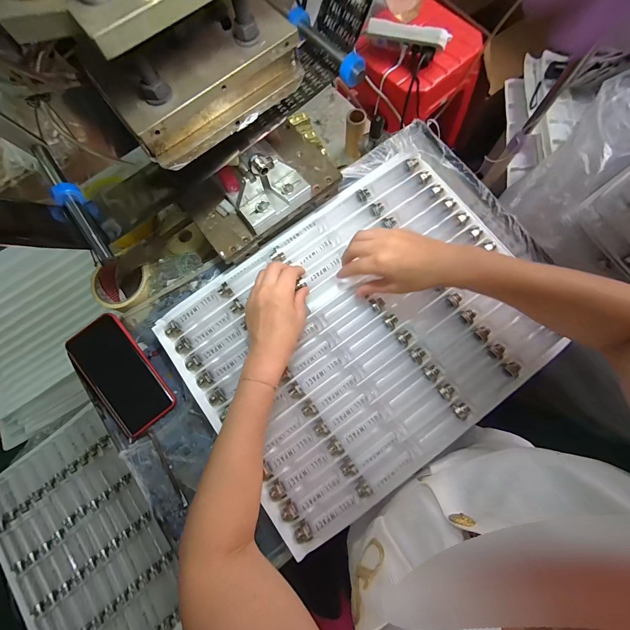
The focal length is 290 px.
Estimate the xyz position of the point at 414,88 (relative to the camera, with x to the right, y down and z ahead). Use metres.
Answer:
(0.246, -0.561, 0.714)

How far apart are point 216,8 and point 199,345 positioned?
343 millimetres

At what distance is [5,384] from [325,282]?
2.665 ft

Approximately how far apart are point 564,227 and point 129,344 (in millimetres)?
655

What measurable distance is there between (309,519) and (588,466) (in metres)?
0.28

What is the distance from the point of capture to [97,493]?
60.0cm

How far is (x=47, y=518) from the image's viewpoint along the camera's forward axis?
0.59 meters

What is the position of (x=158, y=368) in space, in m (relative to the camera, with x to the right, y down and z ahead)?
(-0.219, 0.075, 0.405)

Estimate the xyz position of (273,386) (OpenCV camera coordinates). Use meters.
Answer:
(-0.044, 0.075, 0.306)

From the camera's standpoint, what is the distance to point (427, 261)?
29.9 cm

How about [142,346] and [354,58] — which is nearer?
[354,58]

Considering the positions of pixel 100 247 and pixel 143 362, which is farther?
pixel 143 362

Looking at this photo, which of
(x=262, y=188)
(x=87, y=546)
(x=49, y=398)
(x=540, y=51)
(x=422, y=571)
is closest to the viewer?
(x=422, y=571)

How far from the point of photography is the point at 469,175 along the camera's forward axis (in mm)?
436

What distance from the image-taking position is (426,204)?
0.41 m

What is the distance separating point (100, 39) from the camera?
0.585ft

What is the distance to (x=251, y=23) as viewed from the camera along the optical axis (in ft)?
0.80

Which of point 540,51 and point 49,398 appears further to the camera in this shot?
point 540,51

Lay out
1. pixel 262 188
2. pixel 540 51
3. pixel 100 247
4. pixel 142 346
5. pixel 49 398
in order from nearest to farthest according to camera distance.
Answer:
pixel 100 247 → pixel 262 188 → pixel 142 346 → pixel 49 398 → pixel 540 51

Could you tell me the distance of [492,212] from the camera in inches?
16.89

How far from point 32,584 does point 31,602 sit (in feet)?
0.09

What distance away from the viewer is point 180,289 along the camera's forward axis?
0.43 metres

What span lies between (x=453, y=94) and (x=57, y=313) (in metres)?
1.28
